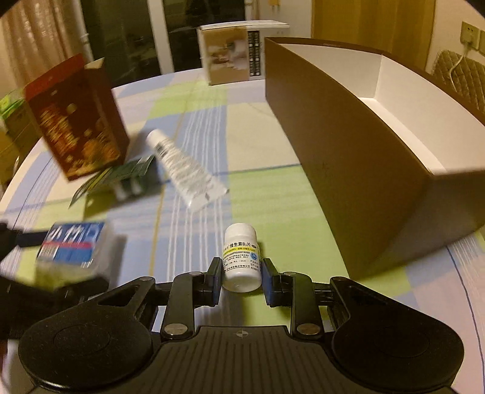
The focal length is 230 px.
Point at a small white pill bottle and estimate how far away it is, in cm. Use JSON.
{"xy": [242, 261], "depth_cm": 13.4}
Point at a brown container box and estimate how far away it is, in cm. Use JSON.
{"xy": [358, 158], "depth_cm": 13.1}
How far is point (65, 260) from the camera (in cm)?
15.3
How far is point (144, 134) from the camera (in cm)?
33.5
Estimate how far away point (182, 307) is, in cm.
7.0
